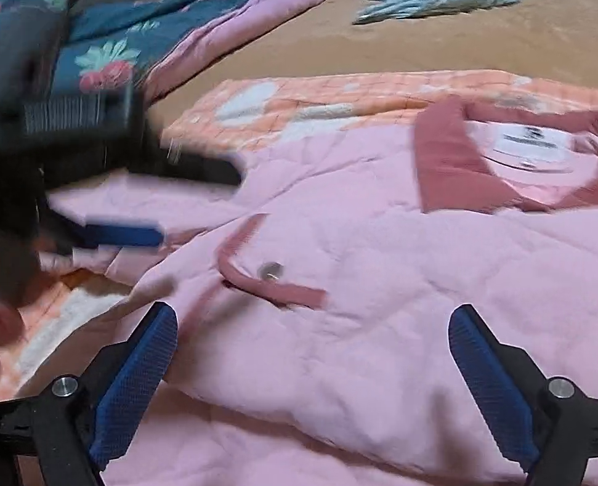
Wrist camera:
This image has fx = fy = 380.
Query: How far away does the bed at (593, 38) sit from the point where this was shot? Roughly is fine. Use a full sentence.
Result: From the lens, the bed at (593, 38) is about 0.51 metres away.
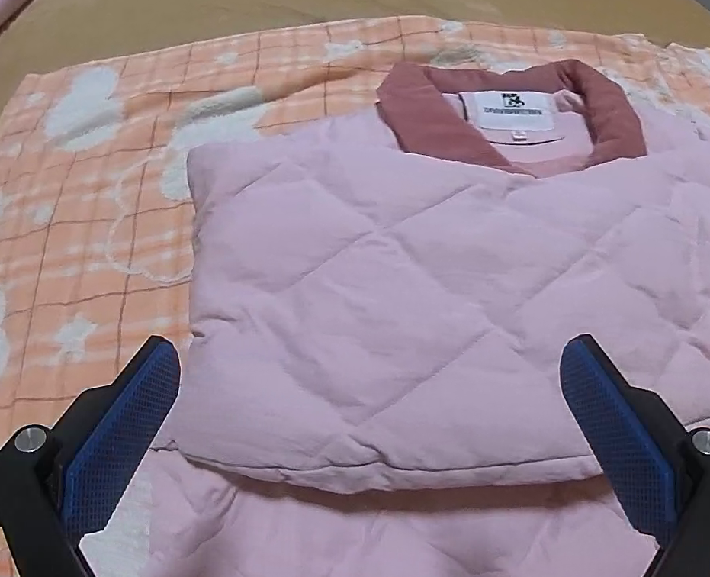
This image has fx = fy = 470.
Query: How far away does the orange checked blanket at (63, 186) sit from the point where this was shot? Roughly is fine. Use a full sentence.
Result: From the lens, the orange checked blanket at (63, 186) is about 0.35 metres away.
